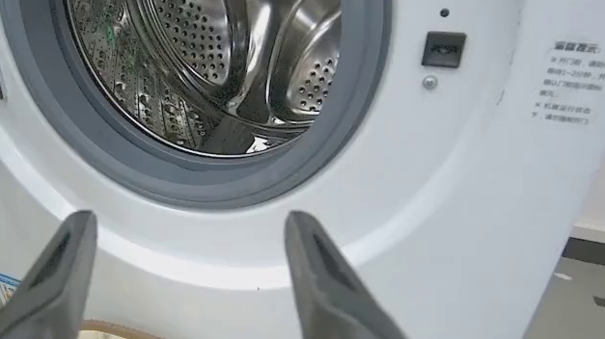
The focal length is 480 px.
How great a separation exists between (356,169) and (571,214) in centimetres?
13.6

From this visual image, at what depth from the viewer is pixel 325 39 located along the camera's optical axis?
706 mm

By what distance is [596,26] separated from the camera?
291 mm

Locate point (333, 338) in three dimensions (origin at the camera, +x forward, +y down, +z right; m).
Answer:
(0.084, 0.029, 0.005)

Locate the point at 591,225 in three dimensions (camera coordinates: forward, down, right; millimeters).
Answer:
(886, 94, 458)

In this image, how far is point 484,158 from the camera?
0.34 meters

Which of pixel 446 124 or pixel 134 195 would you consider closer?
pixel 446 124

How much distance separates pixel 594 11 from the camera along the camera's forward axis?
0.29 metres

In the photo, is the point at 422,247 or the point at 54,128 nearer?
the point at 422,247

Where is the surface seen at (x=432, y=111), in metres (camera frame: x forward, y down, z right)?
(0.351, -0.039, 0.084)

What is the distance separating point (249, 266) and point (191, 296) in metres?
0.08

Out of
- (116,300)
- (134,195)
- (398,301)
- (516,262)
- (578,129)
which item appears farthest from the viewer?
(116,300)

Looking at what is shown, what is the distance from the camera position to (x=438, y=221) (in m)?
0.37

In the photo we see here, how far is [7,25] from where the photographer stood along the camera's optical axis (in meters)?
0.40

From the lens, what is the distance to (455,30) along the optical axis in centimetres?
32.4

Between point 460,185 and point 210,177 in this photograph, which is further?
point 210,177

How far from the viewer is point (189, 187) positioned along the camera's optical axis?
0.44 meters

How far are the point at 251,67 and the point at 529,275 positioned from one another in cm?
52.2

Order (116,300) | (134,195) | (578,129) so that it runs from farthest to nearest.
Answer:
(116,300) > (134,195) > (578,129)

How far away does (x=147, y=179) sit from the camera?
1.464 feet

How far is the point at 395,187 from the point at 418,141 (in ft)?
0.13

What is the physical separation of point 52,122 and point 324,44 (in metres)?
0.41

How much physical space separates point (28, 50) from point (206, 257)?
0.27 m
